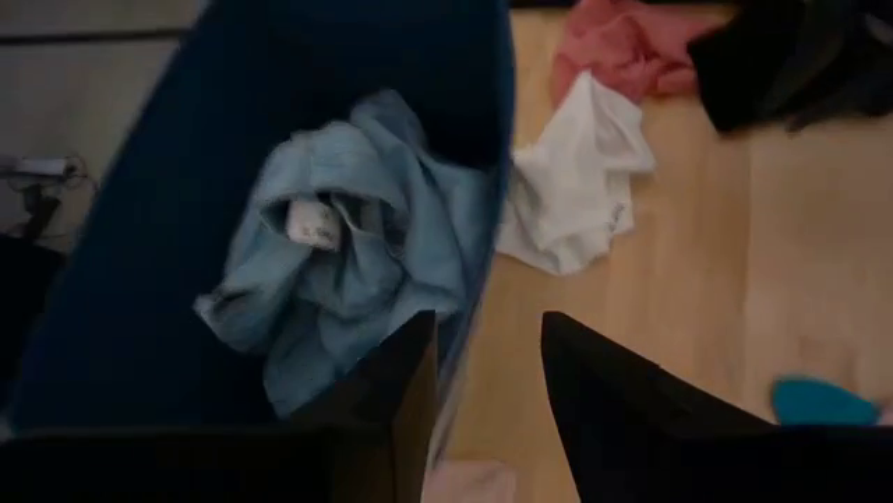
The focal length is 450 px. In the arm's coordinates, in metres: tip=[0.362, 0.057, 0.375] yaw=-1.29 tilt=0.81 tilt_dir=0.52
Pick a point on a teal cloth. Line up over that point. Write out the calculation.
Teal cloth: at (811, 403)
Going straight down, the gripper lands at: (553, 429)
Offset right in the picture ≈ 0.218 m
Offset up in the picture ≈ 0.015 m
Picture right, in the arm's axes = (cos(yaw), sin(yaw)) = (cos(-1.29), sin(-1.29)) = (0.277, -0.961)
Picture up, in the arm's axes = (-sin(yaw), cos(yaw)) = (0.961, 0.277)
Move = offset right × picture right + offset up × picture up = 0.218 × (0.277, -0.961) + 0.015 × (0.961, 0.277) = (0.075, -0.205) m
Target = tip + move = (0.362, 0.057) + (0.075, -0.205) = (0.437, -0.148) m
Distance to move = √(0.075² + (-0.205)²) = 0.218 m
Lined up to begin with (within 0.02 m)? 0.218 ≥ 0.02, so no
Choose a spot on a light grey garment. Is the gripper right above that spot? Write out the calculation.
Light grey garment: at (309, 305)
Going straight down, the gripper lands at: (553, 429)
Offset right in the picture ≈ -0.209 m
Offset up in the picture ≈ 0.106 m
Picture right, in the arm's axes = (cos(yaw), sin(yaw)) = (cos(-1.29), sin(-1.29)) = (0.277, -0.961)
Picture up, in the arm's axes = (-sin(yaw), cos(yaw)) = (0.961, 0.277)
Move = offset right × picture right + offset up × picture up = -0.209 × (0.277, -0.961) + 0.106 × (0.961, 0.277) = (0.044, 0.230) m
Target = tip + move = (0.362, 0.057) + (0.044, 0.230) = (0.406, 0.287) m
Distance to move = √(0.044² + 0.230²) = 0.234 m
Lined up (within 0.02 m)? 0.234 ≥ 0.02, so no
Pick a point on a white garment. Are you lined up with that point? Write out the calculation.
White garment: at (568, 204)
Going straight down, the gripper lands at: (553, 429)
Offset right in the picture ≈ 0.037 m
Offset up in the picture ≈ 0.215 m
Picture right, in the arm's axes = (cos(yaw), sin(yaw)) = (cos(-1.29), sin(-1.29)) = (0.277, -0.961)
Picture up, in the arm's axes = (-sin(yaw), cos(yaw)) = (0.961, 0.277)
Move = offset right × picture right + offset up × picture up = 0.037 × (0.277, -0.961) + 0.215 × (0.961, 0.277) = (0.217, 0.024) m
Target = tip + move = (0.362, 0.057) + (0.217, 0.024) = (0.579, 0.081) m
Distance to move = √(0.217² + 0.024²) = 0.218 m
Lined up (within 0.02 m)? 0.218 ≥ 0.02, so no
